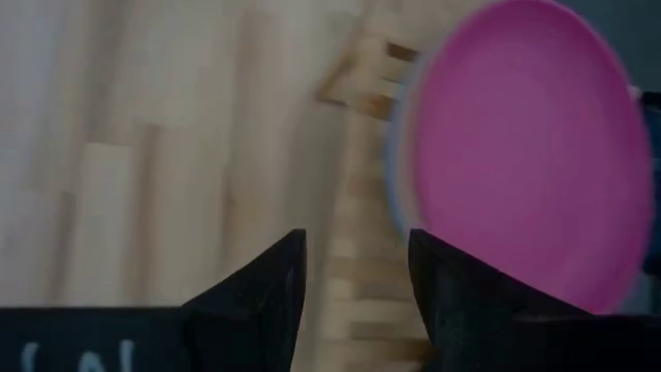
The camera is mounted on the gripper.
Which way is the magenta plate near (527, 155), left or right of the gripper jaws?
Right.
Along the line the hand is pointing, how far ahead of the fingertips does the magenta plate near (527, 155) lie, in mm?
~99 mm.
